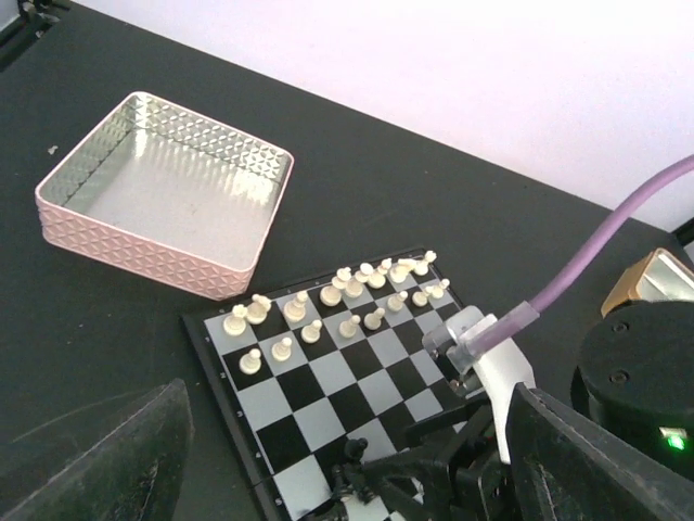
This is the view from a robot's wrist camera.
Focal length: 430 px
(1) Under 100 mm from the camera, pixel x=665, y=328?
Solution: No.
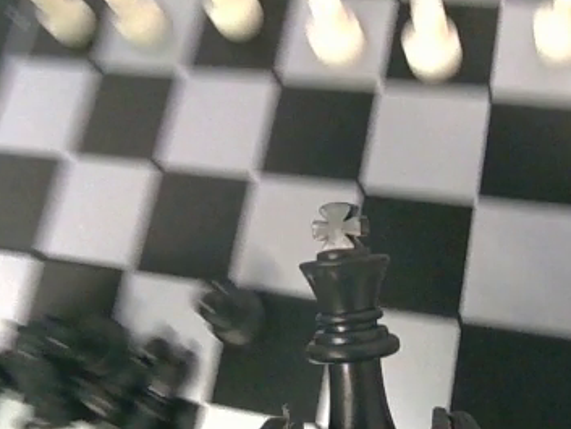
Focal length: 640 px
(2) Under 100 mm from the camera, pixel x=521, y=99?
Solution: No.
